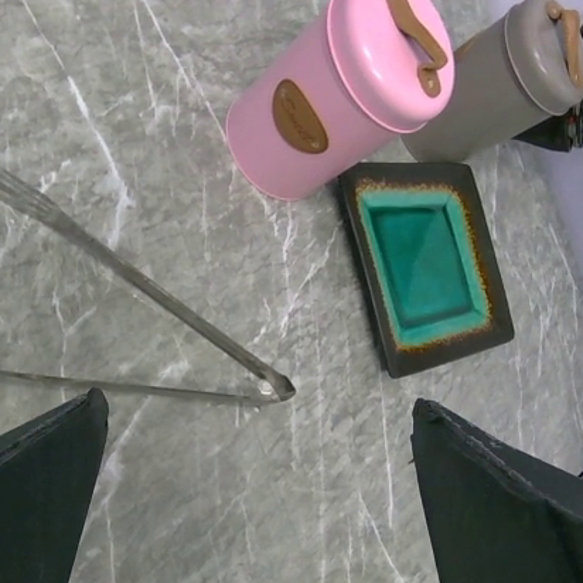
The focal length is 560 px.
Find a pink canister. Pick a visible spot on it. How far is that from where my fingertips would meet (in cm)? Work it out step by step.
Where the fingertips would meet: at (257, 409), depth ≈ 14.9 cm
Pink canister: at (340, 92), depth ≈ 37.3 cm
Forward = object depth - fingertip depth = 37.3 - 14.9 = 22.4 cm
Right of the fingertips ≈ 4.7 cm
Down from the fingertips ≈ -18.7 cm
Straight-line distance = sqrt(forward^2 + right^2 + down^2) = sqrt(22.4^2 + 4.7^2 + (-18.7)^2) = 29.6 cm
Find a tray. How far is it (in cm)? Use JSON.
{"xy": [423, 262], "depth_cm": 57.8}
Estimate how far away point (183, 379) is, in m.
0.413
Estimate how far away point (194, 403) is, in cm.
41.5
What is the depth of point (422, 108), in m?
0.375
